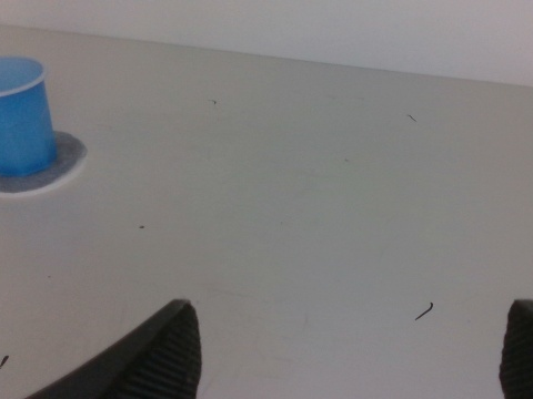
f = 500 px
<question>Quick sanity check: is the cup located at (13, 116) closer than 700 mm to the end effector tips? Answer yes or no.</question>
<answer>yes</answer>
